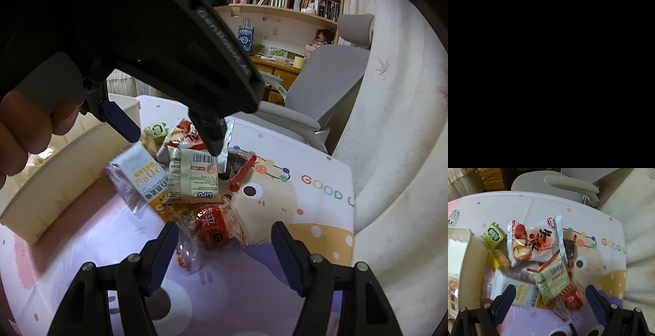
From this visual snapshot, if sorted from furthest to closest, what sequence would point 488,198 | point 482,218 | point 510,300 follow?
point 488,198 → point 482,218 → point 510,300

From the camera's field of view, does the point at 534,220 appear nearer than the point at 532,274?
No

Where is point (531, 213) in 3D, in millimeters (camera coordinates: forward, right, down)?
(231, -51, -100)

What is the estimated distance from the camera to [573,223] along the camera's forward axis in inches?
9.49

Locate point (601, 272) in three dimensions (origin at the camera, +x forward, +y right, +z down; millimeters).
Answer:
(218, 129, 49)

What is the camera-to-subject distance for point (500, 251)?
17.3 cm

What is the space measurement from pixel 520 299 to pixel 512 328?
99 millimetres

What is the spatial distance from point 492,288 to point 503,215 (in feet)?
0.601

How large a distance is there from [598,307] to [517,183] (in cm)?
76.4

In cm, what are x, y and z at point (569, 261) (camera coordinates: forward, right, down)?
(21.2, 3.9, 2.2)

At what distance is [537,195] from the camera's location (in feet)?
0.830

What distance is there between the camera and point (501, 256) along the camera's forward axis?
165 millimetres

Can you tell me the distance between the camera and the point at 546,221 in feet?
0.566

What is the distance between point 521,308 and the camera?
0.560ft

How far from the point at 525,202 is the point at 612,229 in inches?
10.94

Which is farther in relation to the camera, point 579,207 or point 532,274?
point 579,207

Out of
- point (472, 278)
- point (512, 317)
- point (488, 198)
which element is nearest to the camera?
point (472, 278)

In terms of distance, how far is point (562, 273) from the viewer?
0.539 ft

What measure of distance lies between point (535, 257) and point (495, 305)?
10.2 centimetres

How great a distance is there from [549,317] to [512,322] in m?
0.083

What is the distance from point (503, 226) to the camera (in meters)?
0.211

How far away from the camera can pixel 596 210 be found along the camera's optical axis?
273 mm

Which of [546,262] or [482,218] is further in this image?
[482,218]
